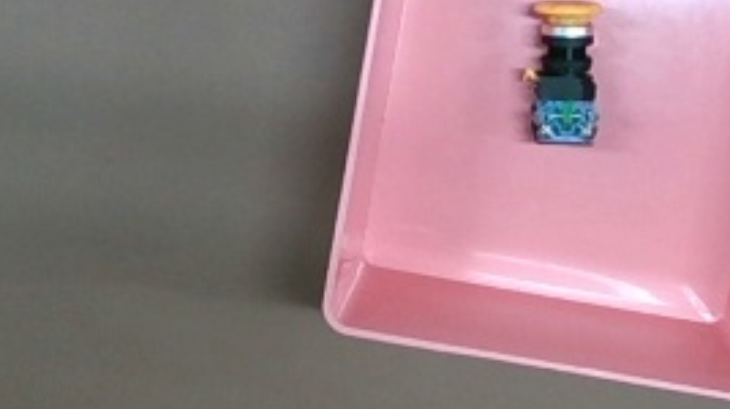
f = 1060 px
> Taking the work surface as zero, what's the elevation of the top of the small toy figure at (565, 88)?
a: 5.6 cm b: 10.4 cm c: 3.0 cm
c
